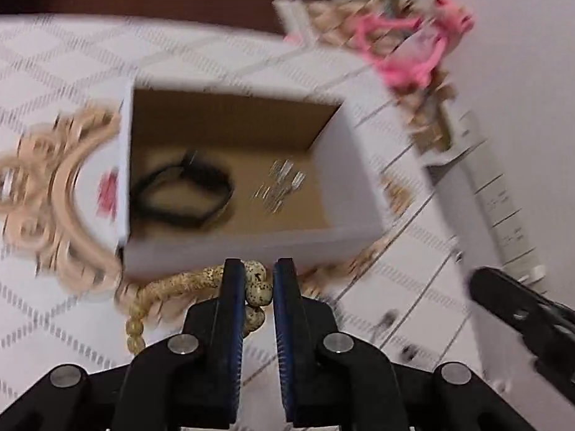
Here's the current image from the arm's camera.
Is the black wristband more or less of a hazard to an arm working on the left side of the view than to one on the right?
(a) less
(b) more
(b)
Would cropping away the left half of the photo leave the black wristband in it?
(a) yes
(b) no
(b)
